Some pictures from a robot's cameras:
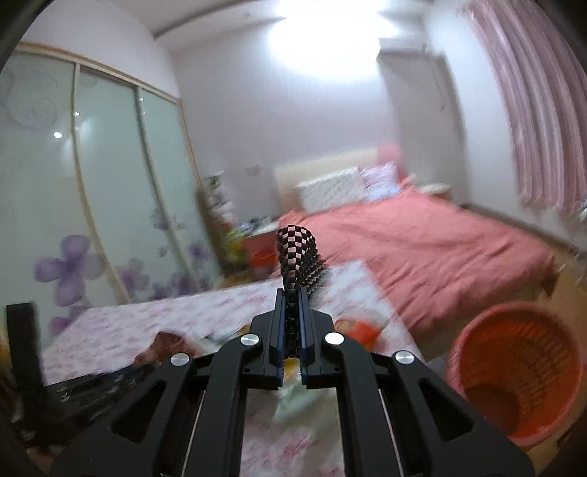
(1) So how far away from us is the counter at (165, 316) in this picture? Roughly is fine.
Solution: ~0.5 metres
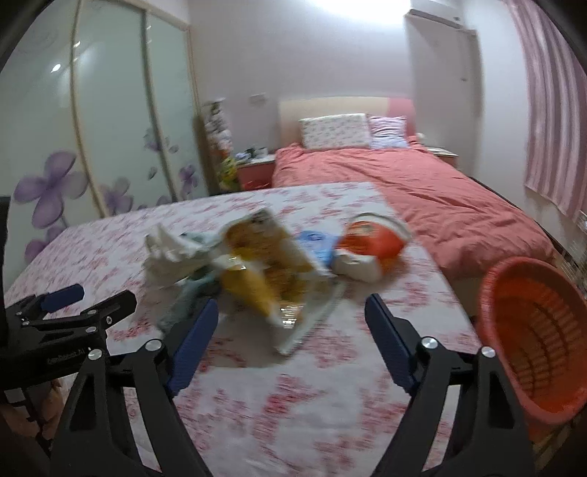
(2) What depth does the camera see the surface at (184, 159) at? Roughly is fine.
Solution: ~1.8 metres
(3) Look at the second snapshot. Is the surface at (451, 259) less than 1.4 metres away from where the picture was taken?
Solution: yes
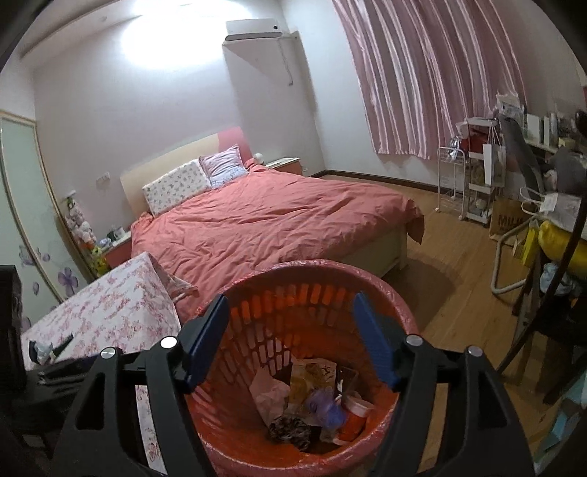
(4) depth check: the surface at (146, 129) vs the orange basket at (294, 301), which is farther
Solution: the surface at (146, 129)
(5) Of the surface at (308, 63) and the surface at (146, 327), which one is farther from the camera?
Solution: the surface at (308, 63)
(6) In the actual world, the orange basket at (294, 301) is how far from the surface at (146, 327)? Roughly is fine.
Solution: ~0.2 metres
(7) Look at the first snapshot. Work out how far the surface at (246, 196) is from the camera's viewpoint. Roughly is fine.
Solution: ~2.5 metres
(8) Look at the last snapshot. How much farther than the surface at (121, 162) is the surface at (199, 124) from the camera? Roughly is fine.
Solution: ~0.4 metres
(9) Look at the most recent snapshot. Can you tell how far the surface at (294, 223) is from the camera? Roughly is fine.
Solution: ~1.0 metres
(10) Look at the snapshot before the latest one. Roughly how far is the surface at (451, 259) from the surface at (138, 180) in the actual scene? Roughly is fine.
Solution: ~1.7 metres
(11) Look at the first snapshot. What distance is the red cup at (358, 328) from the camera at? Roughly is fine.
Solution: ~0.3 metres
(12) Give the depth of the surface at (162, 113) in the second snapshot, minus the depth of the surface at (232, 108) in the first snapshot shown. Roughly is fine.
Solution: -0.8 metres
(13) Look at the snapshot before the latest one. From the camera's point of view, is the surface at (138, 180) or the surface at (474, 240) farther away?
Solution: the surface at (138, 180)
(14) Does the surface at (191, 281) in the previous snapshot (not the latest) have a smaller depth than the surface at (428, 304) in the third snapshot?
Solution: yes
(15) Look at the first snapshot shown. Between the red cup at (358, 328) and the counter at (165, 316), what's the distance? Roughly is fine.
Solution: ~0.5 metres
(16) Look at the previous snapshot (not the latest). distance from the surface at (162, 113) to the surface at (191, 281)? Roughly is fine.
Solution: ~1.8 metres
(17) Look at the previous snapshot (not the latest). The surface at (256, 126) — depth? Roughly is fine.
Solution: ~2.1 metres
